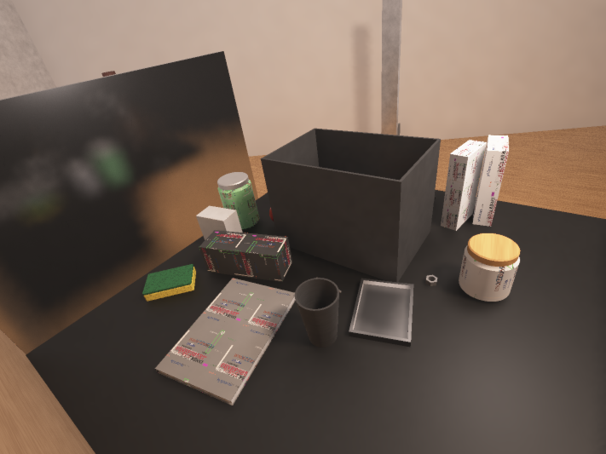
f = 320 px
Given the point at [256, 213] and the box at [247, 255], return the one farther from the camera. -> the point at [256, 213]
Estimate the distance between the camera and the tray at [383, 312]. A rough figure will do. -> roughly 56 cm
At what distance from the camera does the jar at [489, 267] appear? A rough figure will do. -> roughly 52 cm
